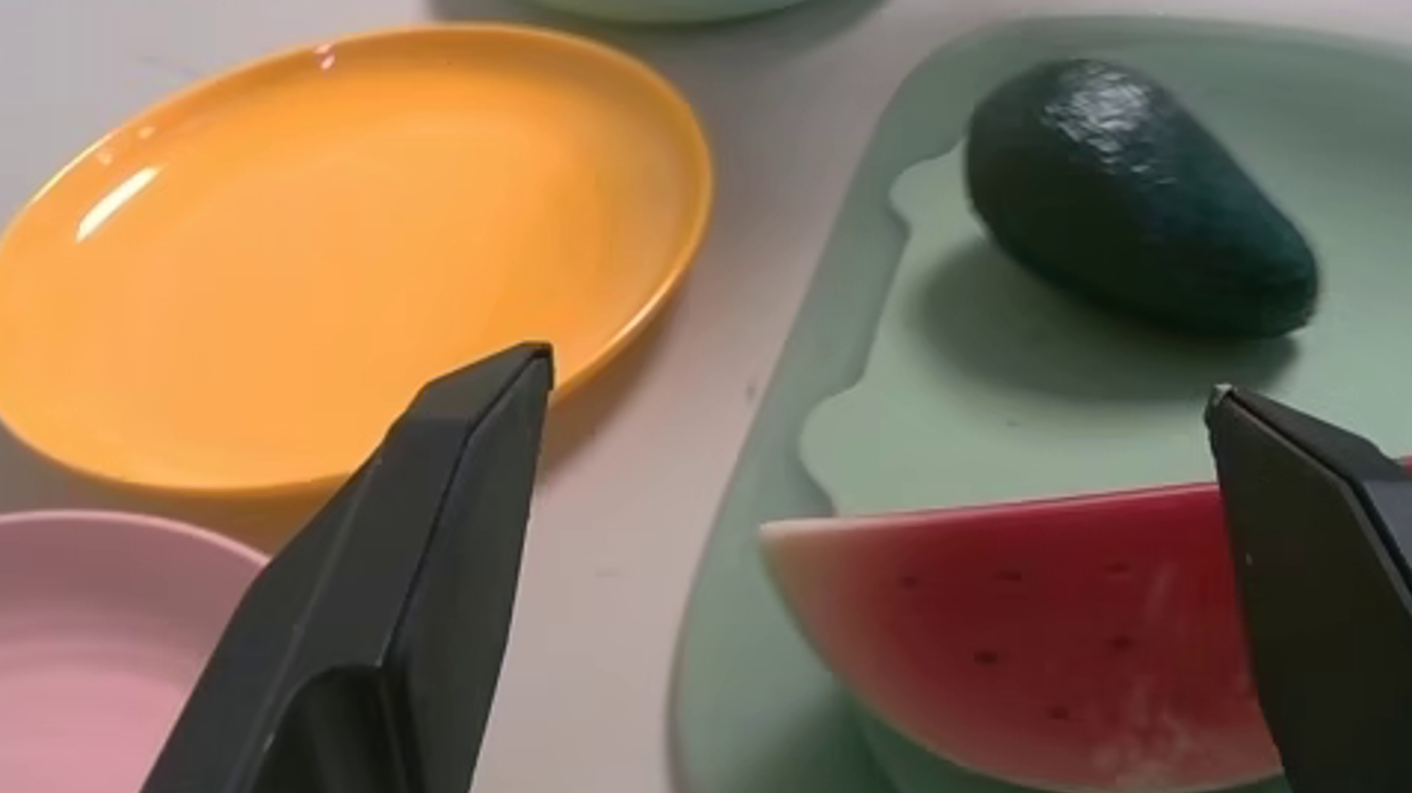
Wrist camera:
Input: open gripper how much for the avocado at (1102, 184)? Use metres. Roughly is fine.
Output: ~0.04 metres.
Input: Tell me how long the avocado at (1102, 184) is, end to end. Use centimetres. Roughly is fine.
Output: ~8 centimetres.
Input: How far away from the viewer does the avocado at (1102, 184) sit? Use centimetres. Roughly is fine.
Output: ~24 centimetres.
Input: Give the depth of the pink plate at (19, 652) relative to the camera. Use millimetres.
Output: ~216 millimetres.
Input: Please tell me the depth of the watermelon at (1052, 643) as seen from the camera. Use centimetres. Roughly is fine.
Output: ~17 centimetres.
